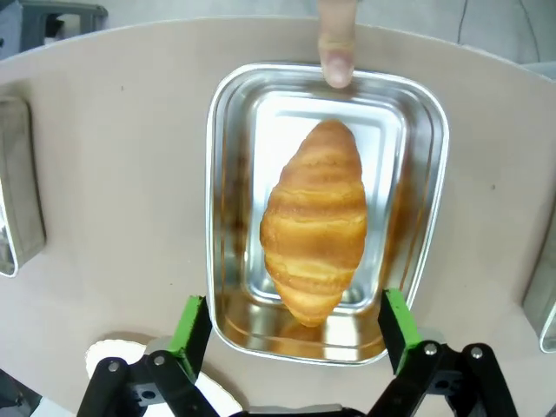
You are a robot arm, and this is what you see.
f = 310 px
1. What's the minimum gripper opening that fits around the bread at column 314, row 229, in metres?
Something like 0.064 m.
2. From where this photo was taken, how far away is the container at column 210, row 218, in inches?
6.9 in or so.
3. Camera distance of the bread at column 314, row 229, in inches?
The depth is 7.1 in.
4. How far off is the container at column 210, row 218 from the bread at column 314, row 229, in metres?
Roughly 0.060 m in a straight line.
